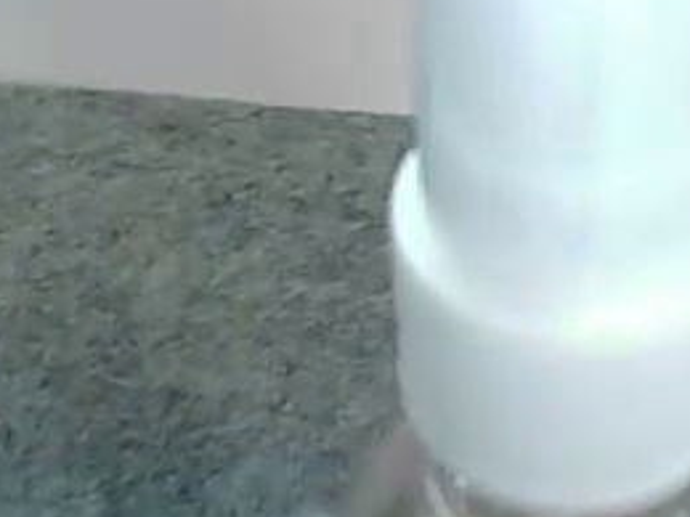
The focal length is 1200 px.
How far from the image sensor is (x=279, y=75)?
0.919 feet

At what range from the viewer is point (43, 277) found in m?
0.246

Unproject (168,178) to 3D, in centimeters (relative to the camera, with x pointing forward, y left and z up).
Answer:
(26.3, 3.7, 1.7)

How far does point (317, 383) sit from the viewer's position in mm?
219

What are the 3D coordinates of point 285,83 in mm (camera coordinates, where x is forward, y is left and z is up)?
(281, 13, 39)

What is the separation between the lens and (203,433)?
213 millimetres

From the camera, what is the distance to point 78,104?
0.932ft

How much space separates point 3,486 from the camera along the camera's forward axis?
0.211 meters

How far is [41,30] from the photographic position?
0.952ft

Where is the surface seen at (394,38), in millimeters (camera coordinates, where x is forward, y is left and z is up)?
(266, -11, 47)

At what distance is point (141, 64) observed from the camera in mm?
289

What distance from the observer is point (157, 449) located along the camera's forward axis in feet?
0.696
